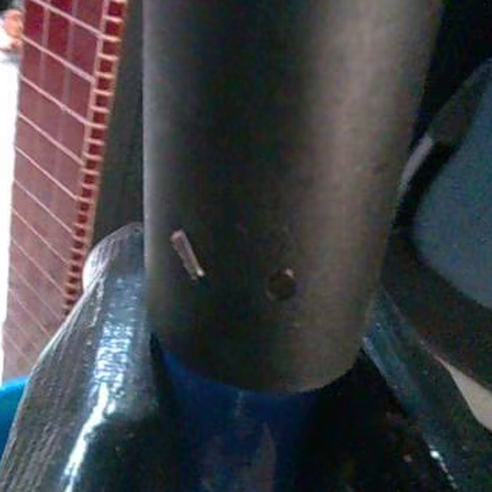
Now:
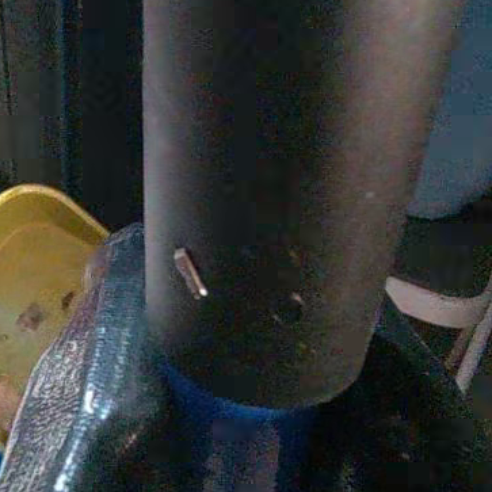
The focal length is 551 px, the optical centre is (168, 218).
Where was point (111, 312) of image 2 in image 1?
on the gripper
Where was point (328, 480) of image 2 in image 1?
on the gripper
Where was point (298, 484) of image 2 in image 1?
on the gripper
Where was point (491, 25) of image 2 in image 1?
out of view
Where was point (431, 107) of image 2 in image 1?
on the gripper
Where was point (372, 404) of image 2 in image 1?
on the gripper
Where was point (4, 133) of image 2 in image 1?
[122, 155]
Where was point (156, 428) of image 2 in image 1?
on the gripper
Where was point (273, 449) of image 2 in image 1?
on the gripper
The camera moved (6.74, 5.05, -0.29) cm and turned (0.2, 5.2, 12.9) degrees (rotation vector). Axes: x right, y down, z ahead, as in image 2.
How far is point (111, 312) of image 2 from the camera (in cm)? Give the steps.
In image 1: it moves with the camera, so can't triangulate
Depth by eye ≈ 6.6 cm
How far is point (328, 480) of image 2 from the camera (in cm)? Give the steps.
In image 1: it moves with the camera, so can't triangulate
Depth by eye ≈ 6.5 cm
